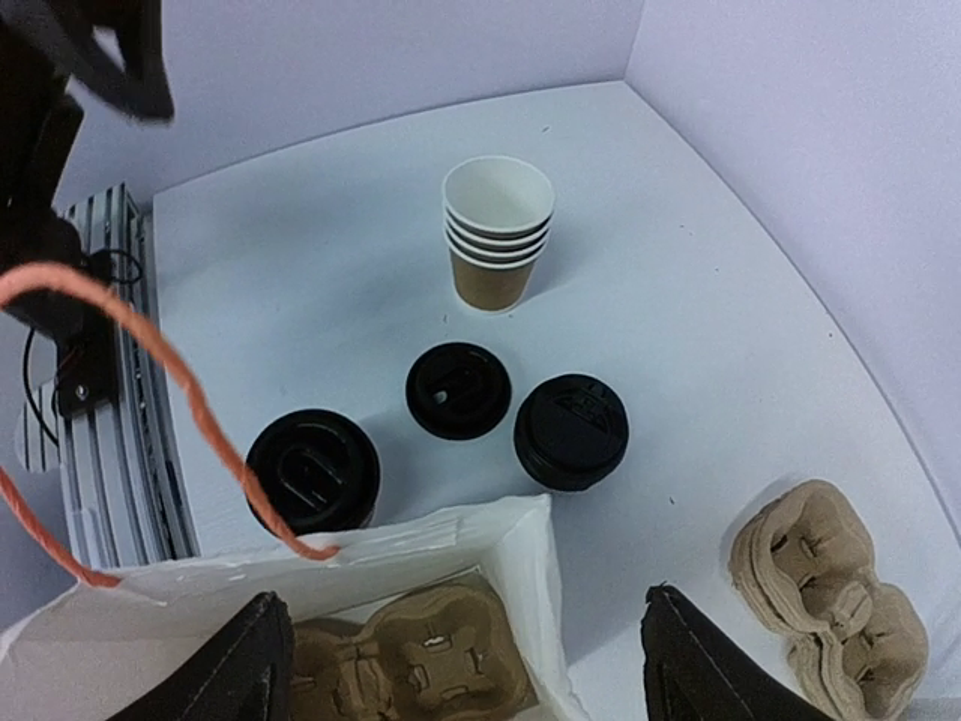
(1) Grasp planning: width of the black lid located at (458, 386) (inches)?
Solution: I'd estimate 3.5in.
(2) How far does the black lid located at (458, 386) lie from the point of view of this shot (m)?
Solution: That's 0.428m.
